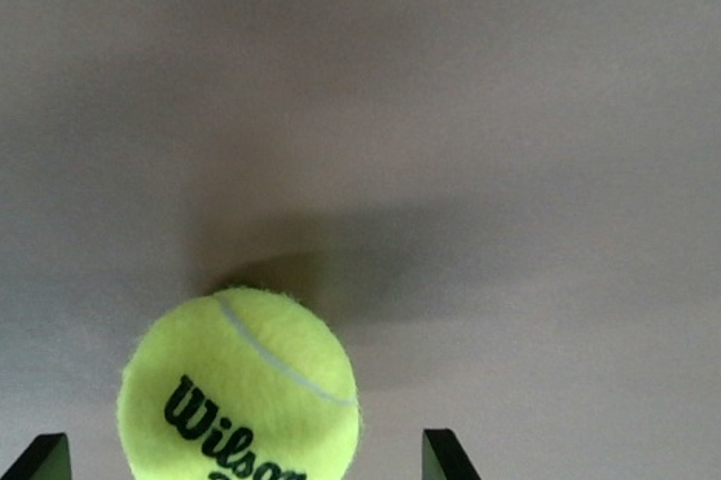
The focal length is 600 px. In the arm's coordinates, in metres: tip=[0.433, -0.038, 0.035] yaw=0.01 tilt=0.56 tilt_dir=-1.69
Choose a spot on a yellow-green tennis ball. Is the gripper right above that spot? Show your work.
Yellow-green tennis ball: pixel (240, 422)
Going straight down, the gripper lands at: (246, 440)
Gap right in the picture ~ 0.000 m
Gap up in the picture ~ 0.024 m
Picture right, in the arm's axes = (cos(yaw), sin(yaw)) = (cos(0.01), sin(0.01)) = (1.000, 0.010)
Picture up, in the arm's axes = (-sin(yaw), cos(yaw)) = (-0.010, 1.000)
Move = gap right * picture right + gap up * picture up = 0.000 * (1.000, 0.010) + 0.024 * (-0.010, 1.000) = (0.000, 0.024) m
Goal = tip + move = (0.433, -0.038) + (0.000, 0.024) = (0.433, -0.014) m
Length of the move = sqrt(0.000**2 + 0.024**2) = 0.024 m
Lined up (within 0.02 m)? 0.024 >= 0.02, so no
